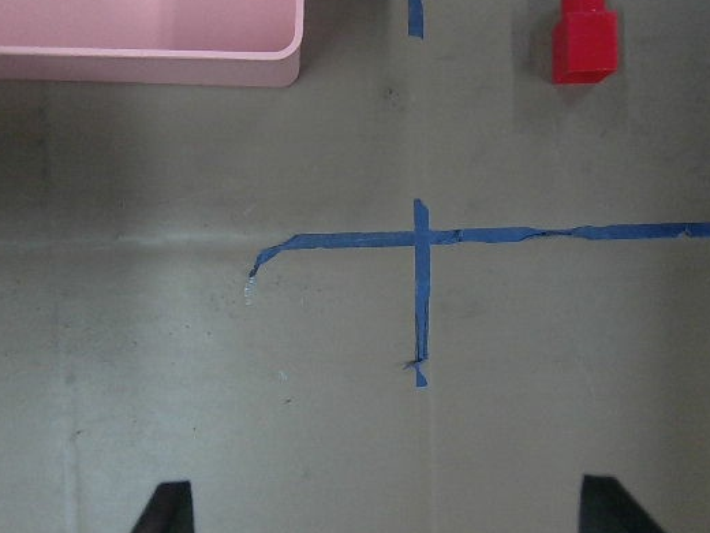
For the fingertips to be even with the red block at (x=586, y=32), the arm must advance 251 millimetres.
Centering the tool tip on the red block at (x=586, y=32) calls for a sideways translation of 141 millimetres right.
